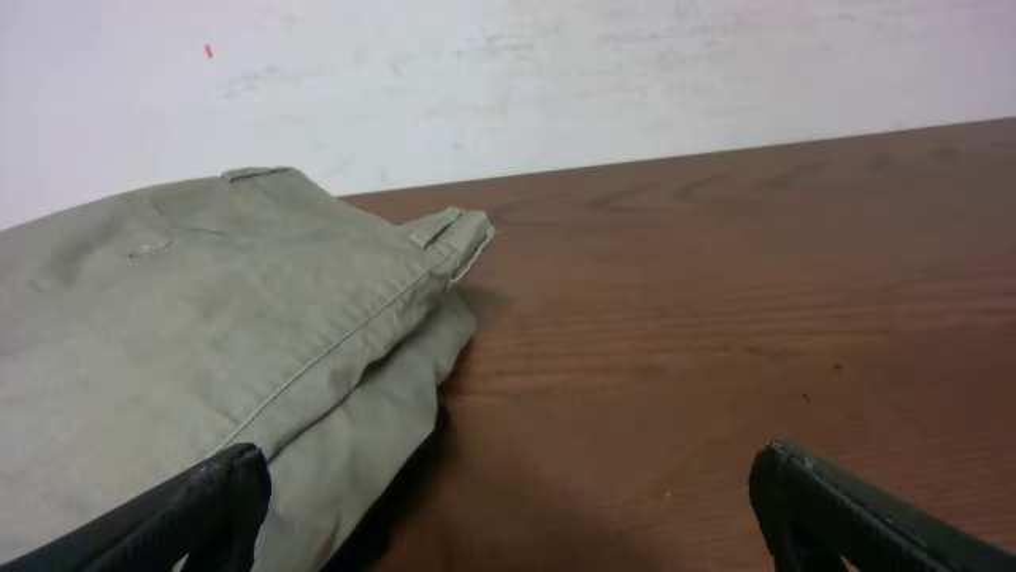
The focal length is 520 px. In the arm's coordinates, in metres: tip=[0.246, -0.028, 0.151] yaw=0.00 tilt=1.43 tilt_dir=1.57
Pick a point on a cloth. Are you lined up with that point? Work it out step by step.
Cloth: pixel (210, 296)
Going straight down, the gripper lands: below the picture
Gap right in the picture ≈ -0.128 m
Gap up in the picture ≈ 0.116 m
Picture right, in the arm's axes = (cos(yaw), sin(yaw)) = (cos(0.00), sin(0.00)) = (1.000, 0.000)
Picture up, in the arm's axes = (-sin(yaw), cos(yaw)) = (0.000, 1.000)
Move = gap right · picture right + gap up · picture up = -0.128 · (1.000, 0.000) + 0.116 · (0.000, 1.000) = (-0.128, 0.116) m
Goal = tip + move = (0.246, -0.028) + (-0.128, 0.116) = (0.118, 0.088) m
Distance to move = √((-0.128)² + 0.116²) = 0.173 m
Lined up (within 0.02 m)? 0.173 ≥ 0.02, so no
